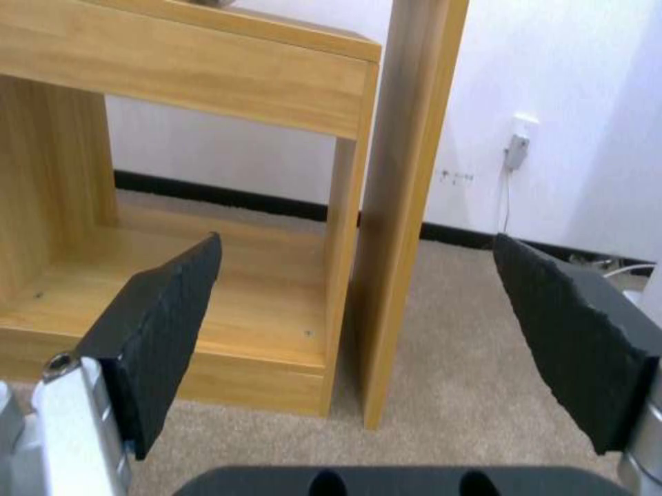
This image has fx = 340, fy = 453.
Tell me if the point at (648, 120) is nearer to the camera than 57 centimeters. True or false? False.
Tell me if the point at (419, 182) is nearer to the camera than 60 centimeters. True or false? True.
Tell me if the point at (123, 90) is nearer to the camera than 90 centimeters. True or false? True.
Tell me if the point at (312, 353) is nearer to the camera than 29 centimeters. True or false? False.
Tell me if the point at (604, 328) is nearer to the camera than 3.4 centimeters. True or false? False.
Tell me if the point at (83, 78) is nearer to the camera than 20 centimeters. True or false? False.
